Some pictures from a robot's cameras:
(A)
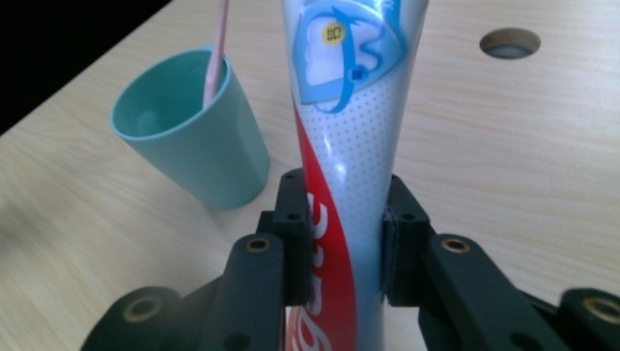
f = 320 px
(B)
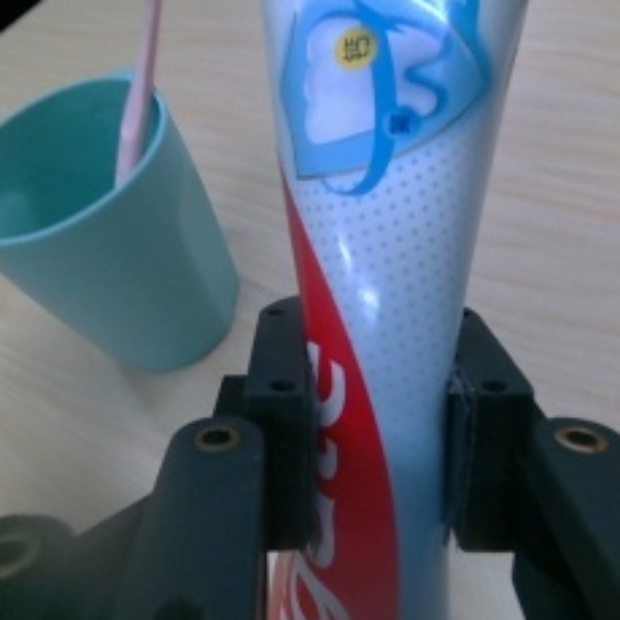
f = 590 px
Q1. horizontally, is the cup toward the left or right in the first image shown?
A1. left

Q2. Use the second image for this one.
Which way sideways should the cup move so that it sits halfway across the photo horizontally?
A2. right

